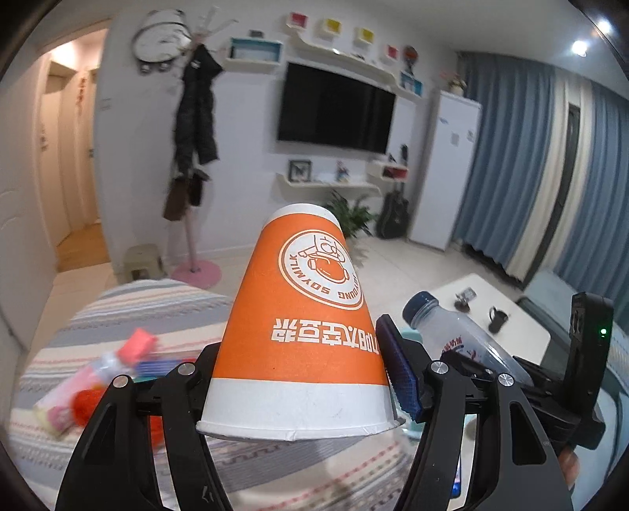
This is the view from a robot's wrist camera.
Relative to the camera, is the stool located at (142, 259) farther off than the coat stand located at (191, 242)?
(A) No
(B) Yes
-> A
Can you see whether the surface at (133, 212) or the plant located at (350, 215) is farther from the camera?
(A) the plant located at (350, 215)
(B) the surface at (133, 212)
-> A
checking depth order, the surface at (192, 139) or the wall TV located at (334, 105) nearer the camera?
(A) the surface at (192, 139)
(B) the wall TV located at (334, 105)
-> A
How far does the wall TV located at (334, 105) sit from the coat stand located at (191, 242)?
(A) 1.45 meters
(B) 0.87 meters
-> A
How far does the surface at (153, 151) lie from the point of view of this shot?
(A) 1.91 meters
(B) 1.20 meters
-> B
